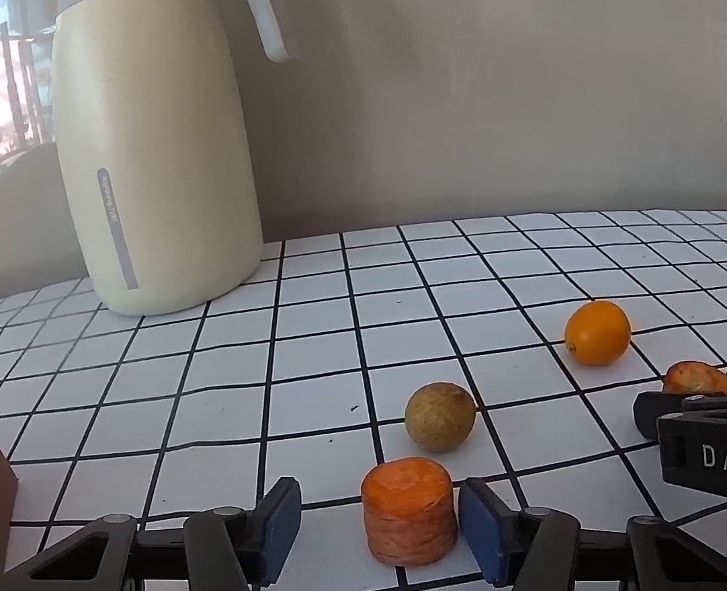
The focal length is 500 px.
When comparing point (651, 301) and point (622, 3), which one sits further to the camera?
point (622, 3)

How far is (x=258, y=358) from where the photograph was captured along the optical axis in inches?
10.23

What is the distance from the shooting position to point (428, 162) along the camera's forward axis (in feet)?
1.400

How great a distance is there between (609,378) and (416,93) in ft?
0.946

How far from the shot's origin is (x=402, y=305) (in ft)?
0.966

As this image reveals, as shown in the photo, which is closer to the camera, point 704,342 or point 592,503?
point 592,503

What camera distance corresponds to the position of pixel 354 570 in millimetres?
142

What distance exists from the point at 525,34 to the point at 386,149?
163 millimetres

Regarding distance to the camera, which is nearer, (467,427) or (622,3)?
(467,427)

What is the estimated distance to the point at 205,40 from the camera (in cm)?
27.5

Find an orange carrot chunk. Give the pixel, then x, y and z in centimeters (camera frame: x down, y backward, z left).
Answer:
(409, 520), at (6.3, -13.1, -1.3)

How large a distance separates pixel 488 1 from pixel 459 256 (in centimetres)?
23.1

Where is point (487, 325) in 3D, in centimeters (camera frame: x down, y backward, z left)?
(1.6, -26.7, -6.7)

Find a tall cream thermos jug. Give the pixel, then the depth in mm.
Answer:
(158, 119), 268 mm

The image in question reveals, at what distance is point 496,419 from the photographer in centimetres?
20.0

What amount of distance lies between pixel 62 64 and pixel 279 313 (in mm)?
217

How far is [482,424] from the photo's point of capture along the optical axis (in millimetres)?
198

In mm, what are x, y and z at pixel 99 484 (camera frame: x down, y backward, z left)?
(76, -183, 114)

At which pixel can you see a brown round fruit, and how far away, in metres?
(440, 416), 0.177 metres

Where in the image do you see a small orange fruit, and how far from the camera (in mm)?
(596, 332), 214 mm

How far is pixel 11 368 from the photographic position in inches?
10.98
